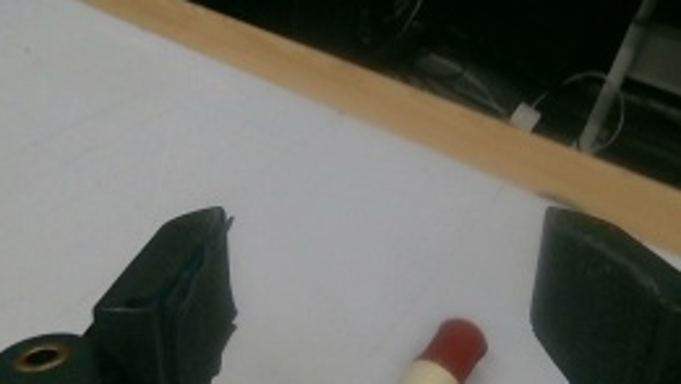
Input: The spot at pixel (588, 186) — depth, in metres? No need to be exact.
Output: 0.38 metres.
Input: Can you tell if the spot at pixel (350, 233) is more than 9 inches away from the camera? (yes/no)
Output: Yes.
